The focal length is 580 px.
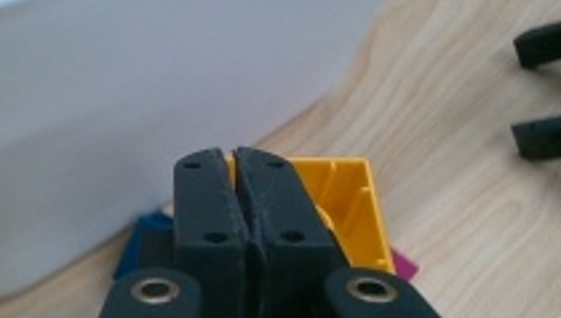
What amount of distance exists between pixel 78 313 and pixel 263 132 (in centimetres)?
12.1

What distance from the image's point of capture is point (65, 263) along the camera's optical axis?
222 mm

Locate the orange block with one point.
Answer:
[343,209]

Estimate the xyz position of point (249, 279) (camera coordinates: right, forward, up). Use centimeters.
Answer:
(-0.5, 8.5, -1.7)

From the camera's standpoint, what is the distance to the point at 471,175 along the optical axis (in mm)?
331

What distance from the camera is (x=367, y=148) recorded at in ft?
1.063

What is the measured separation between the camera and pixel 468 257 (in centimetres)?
29.4

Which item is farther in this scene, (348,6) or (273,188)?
(348,6)

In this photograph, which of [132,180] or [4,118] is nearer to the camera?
[4,118]

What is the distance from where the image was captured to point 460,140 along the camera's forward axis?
34.7 centimetres

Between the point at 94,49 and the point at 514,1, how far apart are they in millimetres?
389

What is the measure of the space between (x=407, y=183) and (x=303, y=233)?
240mm

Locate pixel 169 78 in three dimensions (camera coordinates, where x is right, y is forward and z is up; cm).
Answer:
(-3.6, 18.1, 2.5)

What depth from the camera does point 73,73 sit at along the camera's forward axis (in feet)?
0.472

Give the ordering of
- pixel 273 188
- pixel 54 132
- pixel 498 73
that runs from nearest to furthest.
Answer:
pixel 273 188 → pixel 54 132 → pixel 498 73

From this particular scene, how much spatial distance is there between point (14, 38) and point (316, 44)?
158 mm

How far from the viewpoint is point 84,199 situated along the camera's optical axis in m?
0.195

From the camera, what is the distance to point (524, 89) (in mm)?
391
